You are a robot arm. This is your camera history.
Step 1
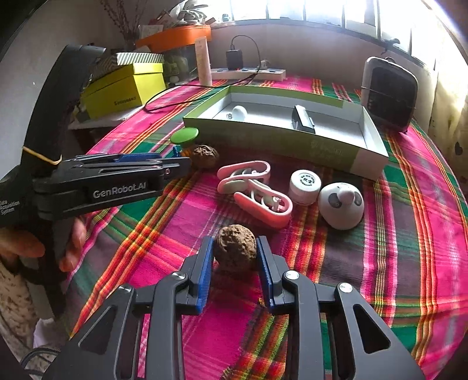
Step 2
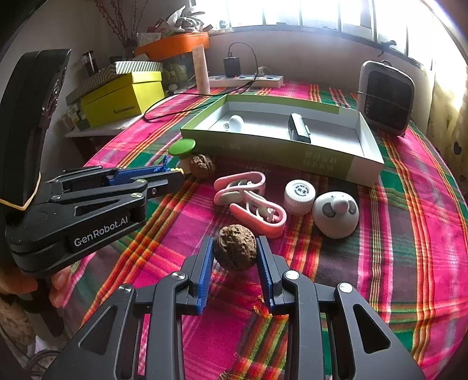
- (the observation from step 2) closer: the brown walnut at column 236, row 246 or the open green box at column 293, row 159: The brown walnut.
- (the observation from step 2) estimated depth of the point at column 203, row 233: 14.9 centimetres.
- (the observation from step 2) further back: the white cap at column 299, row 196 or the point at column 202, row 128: The point at column 202, row 128.
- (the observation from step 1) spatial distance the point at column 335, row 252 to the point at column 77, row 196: 16.7 centimetres.
